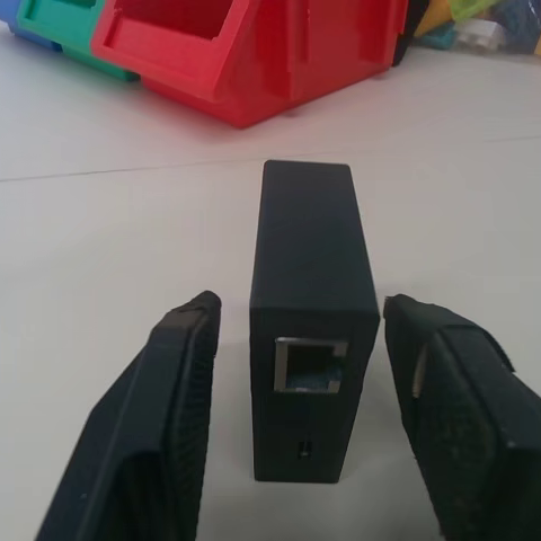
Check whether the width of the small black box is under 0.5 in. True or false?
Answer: False.
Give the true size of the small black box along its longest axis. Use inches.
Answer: 3.1
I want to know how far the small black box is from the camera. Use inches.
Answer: 3.1
